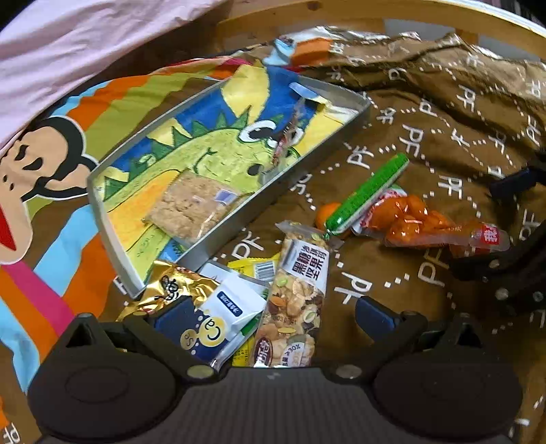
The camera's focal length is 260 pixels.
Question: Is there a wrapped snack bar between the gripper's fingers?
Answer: Yes, there is.

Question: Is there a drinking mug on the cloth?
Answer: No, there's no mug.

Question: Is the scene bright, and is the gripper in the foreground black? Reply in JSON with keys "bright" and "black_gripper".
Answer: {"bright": true, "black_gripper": true}

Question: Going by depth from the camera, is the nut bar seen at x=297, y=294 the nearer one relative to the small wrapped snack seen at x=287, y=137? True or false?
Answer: true

